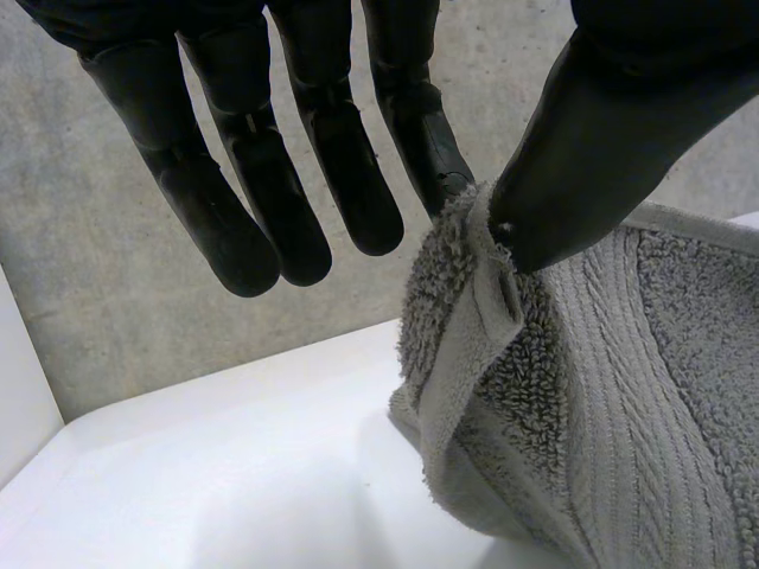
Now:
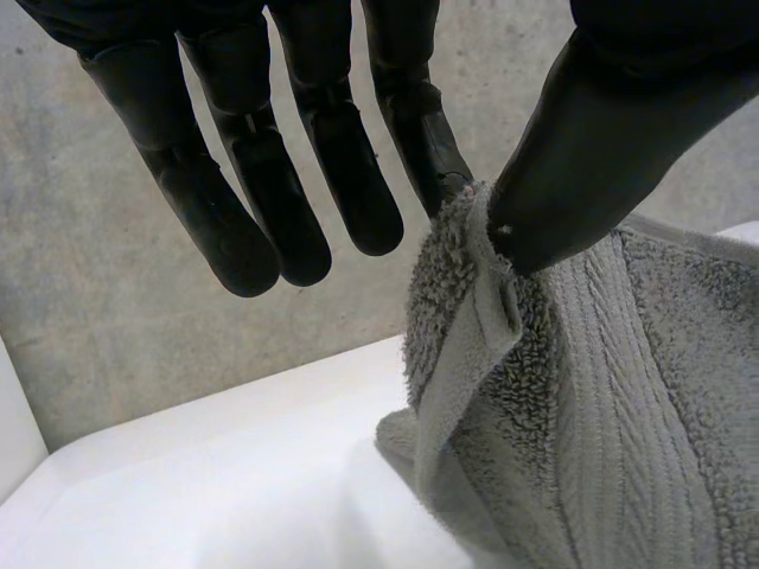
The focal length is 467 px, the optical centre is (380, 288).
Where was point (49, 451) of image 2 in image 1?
[64, 421]
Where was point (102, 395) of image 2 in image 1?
[116, 368]
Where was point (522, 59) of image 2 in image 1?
[542, 36]
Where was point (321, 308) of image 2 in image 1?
[334, 286]
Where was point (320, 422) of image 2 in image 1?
[334, 396]
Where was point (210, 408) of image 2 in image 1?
[223, 382]
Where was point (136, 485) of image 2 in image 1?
[152, 453]
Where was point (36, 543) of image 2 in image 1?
[55, 505]
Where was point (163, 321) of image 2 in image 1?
[176, 296]
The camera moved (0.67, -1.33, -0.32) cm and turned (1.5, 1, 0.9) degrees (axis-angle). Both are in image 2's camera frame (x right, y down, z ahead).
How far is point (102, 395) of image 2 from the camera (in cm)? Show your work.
In image 1: (116, 368)
Lens distortion: small
With the camera's turn undone = (116, 368) rotated by (-1.5, -1, -0.9) degrees = (105, 386)
Parallax in y = 386 - 395 = -9 px, too small to triangulate
Estimated depth: about 60.3 cm
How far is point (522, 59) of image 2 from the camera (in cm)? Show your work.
In image 1: (542, 36)
Lens distortion: small
With the camera's turn undone = (542, 36) rotated by (-1.5, -1, -0.9) degrees = (527, 51)
Parallax in y = 51 - 59 = -8 px, too small to triangulate
Estimated depth: about 71.0 cm
